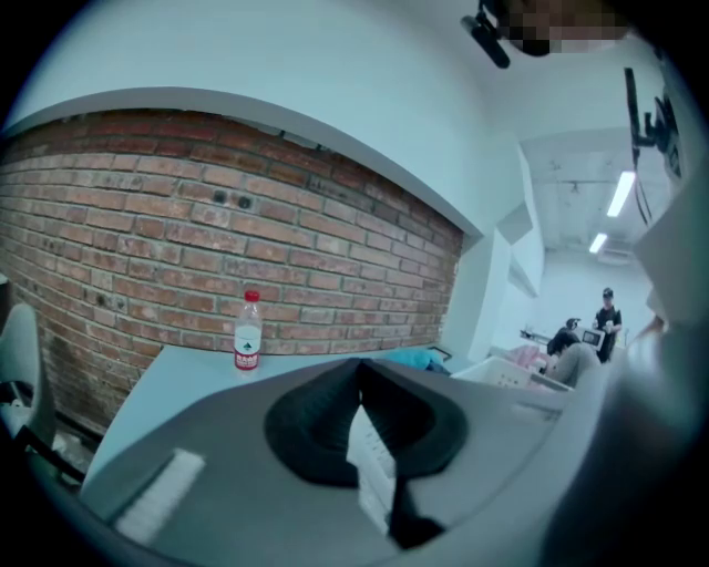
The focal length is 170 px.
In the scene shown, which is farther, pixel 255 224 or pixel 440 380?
pixel 255 224

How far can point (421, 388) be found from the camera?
2.54 inches

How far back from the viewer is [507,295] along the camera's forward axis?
66.07 inches

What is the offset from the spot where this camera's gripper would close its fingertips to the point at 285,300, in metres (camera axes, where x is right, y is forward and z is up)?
(-0.222, 0.372, -0.013)

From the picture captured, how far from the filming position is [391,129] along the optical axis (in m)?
0.411

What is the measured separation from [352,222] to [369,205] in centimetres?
9.5

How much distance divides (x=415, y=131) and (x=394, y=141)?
5.38 inches

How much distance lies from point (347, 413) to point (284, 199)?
0.510m

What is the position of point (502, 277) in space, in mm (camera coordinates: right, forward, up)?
(930, 864, 8)

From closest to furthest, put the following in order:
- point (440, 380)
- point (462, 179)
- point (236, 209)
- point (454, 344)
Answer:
1. point (440, 380)
2. point (236, 209)
3. point (462, 179)
4. point (454, 344)

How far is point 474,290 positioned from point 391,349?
1.841 feet

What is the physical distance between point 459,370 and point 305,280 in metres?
0.713

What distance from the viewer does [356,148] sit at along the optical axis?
0.410 m

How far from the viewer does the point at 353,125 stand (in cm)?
35.6

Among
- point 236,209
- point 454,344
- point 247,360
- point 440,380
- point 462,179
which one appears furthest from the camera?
point 454,344

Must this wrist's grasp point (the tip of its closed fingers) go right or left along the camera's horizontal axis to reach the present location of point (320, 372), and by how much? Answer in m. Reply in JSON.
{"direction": "left", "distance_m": 0.027}

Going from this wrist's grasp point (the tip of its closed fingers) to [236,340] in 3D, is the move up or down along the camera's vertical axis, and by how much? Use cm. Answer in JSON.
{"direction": "down", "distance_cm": 8.9}

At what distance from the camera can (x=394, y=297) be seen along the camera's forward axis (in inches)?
27.27

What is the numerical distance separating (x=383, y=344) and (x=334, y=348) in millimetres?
240

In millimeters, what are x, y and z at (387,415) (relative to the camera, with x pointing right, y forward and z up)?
(17, 76, -76)

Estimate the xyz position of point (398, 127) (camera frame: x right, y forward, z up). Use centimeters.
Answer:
(13.7, 42.2, 48.7)

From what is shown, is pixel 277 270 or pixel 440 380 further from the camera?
pixel 277 270

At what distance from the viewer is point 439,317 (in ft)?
2.924

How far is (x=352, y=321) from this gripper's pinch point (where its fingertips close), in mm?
511

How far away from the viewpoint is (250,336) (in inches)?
13.10

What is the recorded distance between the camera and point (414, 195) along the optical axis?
23.83 inches
